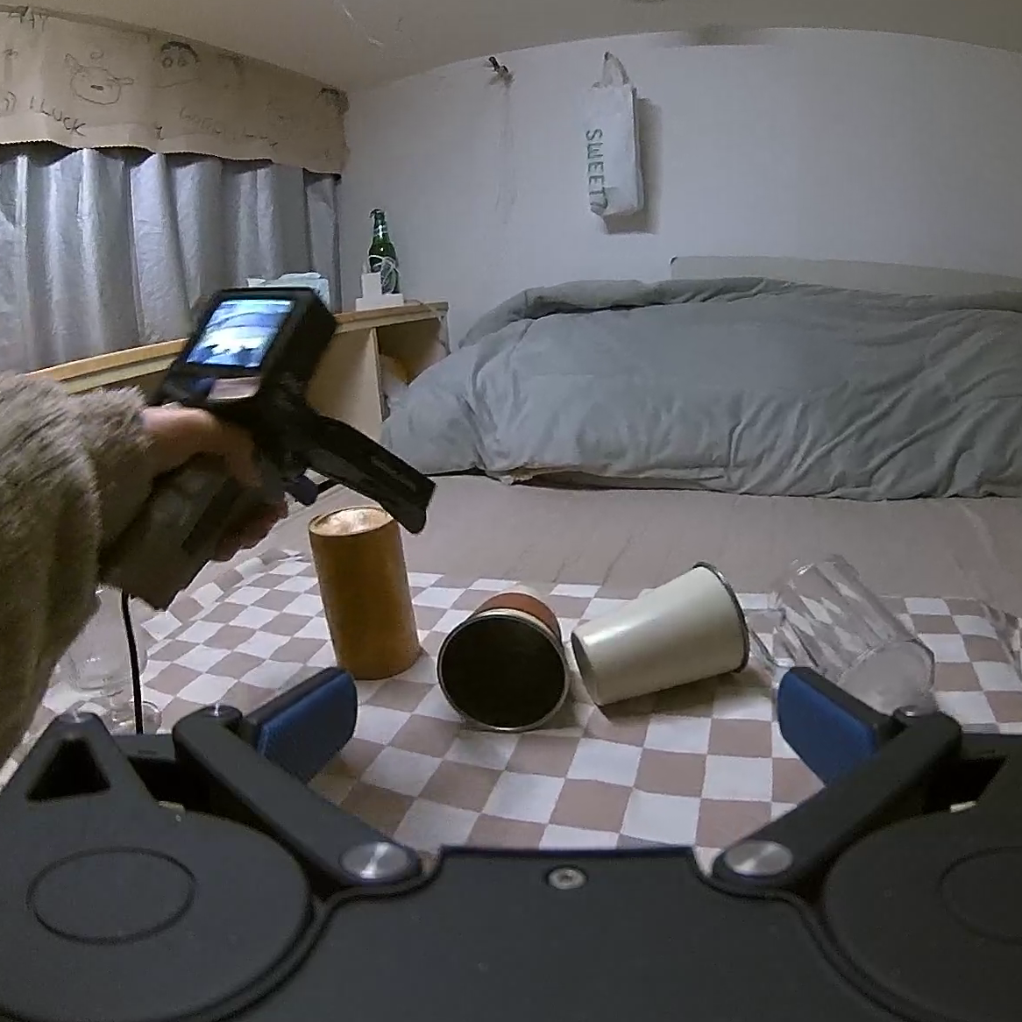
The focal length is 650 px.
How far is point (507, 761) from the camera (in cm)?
38.7
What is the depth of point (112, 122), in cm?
81.0
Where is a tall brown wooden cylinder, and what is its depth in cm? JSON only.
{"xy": [356, 545], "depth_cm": 45.2}
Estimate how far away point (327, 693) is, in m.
0.118
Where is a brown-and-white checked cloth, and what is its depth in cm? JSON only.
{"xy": [697, 762], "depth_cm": 37.3}
